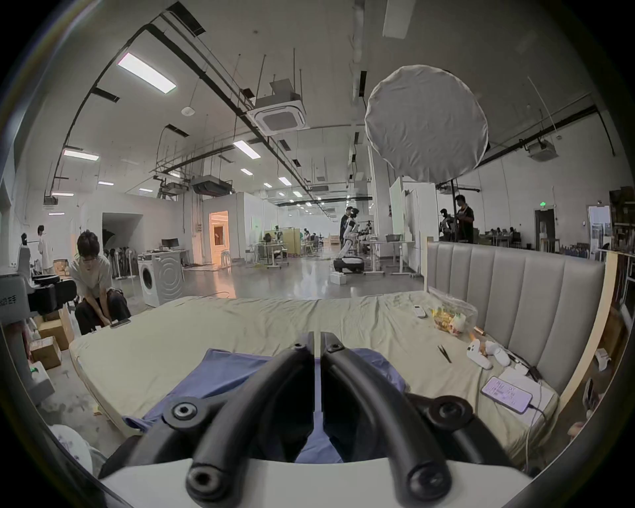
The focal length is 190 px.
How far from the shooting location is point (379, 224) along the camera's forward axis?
18.860 ft

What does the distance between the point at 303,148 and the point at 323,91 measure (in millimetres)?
3375

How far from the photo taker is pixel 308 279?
156.50 inches

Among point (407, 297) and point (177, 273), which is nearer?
point (407, 297)

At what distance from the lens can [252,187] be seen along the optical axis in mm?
7633

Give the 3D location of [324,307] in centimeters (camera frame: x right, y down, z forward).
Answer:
(4.0, 31.7, 108.9)

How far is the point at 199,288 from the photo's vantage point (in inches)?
140.18

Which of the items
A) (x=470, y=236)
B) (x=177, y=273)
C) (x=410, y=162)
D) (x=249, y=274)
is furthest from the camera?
(x=249, y=274)

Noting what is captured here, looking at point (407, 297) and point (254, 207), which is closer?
point (407, 297)

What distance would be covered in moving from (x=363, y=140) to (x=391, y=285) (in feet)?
19.531

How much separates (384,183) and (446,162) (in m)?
5.256

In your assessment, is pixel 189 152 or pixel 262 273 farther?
pixel 189 152

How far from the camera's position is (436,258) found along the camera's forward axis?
1004 millimetres

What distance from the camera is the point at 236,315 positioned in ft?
3.286

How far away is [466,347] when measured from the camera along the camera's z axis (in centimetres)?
48.9

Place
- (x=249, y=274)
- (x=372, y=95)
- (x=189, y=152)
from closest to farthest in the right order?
(x=372, y=95), (x=249, y=274), (x=189, y=152)

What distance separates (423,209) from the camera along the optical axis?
9.643 feet

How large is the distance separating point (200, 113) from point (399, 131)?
6.374 m

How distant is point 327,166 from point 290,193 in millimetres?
2002

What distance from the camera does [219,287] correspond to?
362.0 centimetres

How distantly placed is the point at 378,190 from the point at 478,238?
345.5 cm

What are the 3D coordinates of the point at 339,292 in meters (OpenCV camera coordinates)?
(0.347, 0.610, 2.905)

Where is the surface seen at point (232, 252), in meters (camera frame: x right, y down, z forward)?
(-3.353, -0.052, 6.950)
